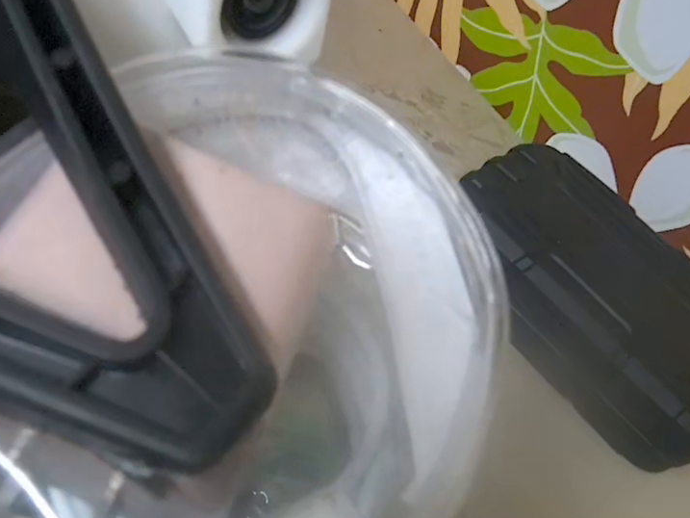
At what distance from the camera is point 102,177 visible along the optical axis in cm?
7.6

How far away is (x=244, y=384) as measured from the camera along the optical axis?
6.8cm

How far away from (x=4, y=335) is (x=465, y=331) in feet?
0.196

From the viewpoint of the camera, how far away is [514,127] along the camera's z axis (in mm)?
715

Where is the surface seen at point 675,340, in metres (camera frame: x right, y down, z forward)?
(0.228, 0.056, 0.471)

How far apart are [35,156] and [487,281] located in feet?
0.214

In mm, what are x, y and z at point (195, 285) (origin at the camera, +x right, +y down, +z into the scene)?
(-17, 3, 73)

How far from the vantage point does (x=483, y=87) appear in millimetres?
732

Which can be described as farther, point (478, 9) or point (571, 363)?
point (478, 9)

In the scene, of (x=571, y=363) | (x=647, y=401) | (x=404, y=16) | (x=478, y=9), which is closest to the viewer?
(x=647, y=401)

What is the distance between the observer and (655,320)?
1.567 feet

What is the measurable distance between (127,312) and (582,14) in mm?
639

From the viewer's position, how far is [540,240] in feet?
1.611

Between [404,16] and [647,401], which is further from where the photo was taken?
[404,16]

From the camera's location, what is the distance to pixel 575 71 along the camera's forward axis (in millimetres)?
652

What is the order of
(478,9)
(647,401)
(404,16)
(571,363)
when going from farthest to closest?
1. (404,16)
2. (478,9)
3. (571,363)
4. (647,401)

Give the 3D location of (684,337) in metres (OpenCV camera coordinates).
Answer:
(0.237, 0.055, 0.477)

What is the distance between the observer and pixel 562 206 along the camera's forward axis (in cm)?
52.2

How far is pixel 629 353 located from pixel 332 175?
40.3 cm

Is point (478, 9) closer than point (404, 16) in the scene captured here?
Yes

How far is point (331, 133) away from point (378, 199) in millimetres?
13

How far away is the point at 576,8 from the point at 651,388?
13.45 inches

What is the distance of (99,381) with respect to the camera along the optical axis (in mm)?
65
